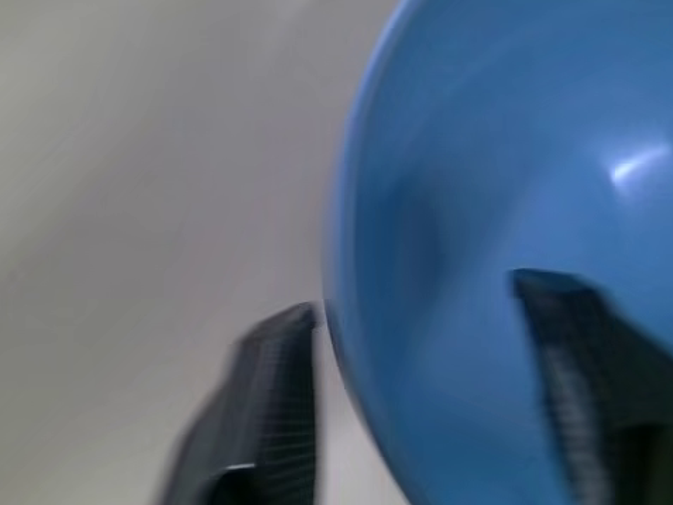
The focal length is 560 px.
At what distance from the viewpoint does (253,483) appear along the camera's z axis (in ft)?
0.218

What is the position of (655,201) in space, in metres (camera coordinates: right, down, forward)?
(0.085, -0.014, 0.147)

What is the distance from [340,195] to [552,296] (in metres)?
0.040

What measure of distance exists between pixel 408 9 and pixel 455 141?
4.4 cm

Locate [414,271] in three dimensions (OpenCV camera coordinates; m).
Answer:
(0.018, 0.004, 0.126)

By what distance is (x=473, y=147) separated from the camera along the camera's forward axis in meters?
0.130

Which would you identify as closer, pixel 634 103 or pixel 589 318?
pixel 589 318

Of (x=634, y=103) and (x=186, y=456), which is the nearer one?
(x=186, y=456)

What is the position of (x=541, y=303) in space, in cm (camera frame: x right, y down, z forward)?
(3.2, 0.8, 8.5)

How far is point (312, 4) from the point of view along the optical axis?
0.473 ft

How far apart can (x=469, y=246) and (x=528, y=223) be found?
0.059 feet

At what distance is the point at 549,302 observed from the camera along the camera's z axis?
8.5 centimetres

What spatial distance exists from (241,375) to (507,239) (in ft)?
0.268

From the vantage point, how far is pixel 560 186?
0.466 feet

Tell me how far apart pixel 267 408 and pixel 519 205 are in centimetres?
9.1

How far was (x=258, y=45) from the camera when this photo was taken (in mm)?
140

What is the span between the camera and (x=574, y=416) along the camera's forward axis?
74mm

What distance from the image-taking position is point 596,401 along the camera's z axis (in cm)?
6.9

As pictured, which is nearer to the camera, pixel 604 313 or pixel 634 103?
pixel 604 313

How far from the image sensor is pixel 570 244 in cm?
14.1

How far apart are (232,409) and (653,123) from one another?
0.435 ft
